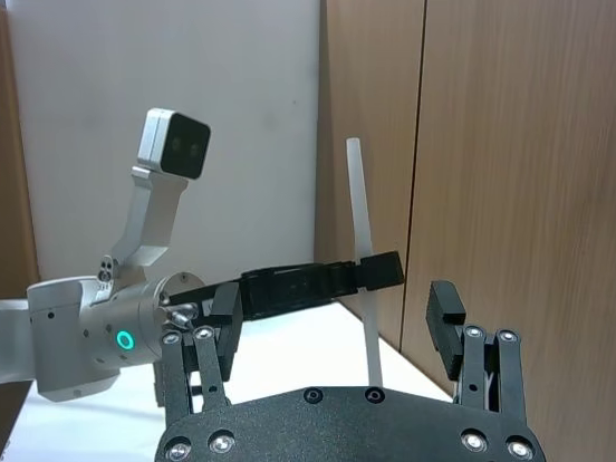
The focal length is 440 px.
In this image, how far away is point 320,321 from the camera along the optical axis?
0.739 meters

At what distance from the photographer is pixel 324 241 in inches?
34.61

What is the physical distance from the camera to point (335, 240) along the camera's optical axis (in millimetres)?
833

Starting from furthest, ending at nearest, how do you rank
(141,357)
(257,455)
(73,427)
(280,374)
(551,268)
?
(280,374), (73,427), (551,268), (141,357), (257,455)

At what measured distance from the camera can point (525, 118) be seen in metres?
0.409

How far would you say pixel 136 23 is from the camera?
72.4 centimetres

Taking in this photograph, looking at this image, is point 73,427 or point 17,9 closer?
point 73,427

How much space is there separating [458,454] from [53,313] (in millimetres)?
305

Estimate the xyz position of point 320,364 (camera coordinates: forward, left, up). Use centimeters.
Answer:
(60.8, -1.8, -18.6)

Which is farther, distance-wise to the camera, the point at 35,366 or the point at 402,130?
the point at 402,130

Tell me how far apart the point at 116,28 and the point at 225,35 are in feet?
0.587

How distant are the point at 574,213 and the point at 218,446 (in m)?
0.377

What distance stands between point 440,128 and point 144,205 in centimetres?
36.4

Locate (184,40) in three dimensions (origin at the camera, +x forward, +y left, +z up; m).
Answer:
(0.754, 0.212, 0.327)

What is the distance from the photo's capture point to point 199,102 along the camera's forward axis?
0.787 metres

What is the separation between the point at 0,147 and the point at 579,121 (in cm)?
76.2

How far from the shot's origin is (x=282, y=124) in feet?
2.771

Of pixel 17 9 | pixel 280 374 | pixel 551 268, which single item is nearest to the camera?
pixel 551 268

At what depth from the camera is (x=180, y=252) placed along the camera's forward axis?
84.5 cm

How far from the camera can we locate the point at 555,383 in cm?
40.8

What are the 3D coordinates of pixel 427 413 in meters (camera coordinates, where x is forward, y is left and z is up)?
(0.114, -0.032, -0.048)

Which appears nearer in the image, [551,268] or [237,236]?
[551,268]

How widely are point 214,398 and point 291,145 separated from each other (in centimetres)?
76.4
